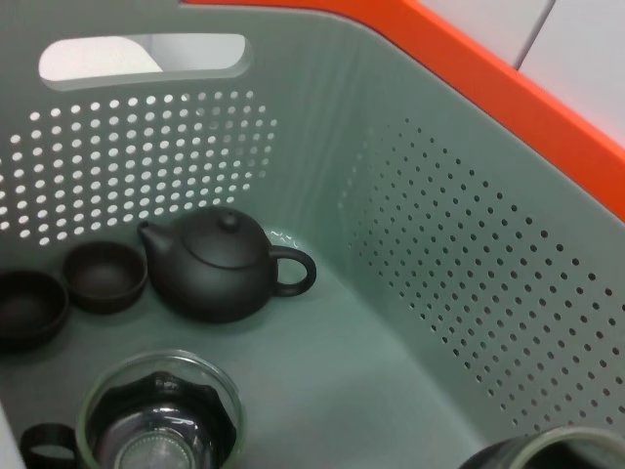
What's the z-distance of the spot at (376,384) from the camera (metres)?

From the viewpoint of this photo, the spot at (376,384) is 0.403 m away.

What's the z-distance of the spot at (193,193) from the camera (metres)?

From the viewpoint of this photo, the spot at (193,193) is 0.398 m away.

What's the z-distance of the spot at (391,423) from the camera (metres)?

From the viewpoint of this photo, the spot at (391,423) is 0.384 m away.

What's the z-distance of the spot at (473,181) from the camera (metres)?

From the viewpoint of this photo, the spot at (473,181) is 0.343 m away.

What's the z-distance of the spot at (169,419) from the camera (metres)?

From the viewpoint of this photo, the spot at (169,419) is 0.310 m away.

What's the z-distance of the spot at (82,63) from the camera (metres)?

From the viewpoint of this photo, the spot at (82,63) is 0.535 m away.

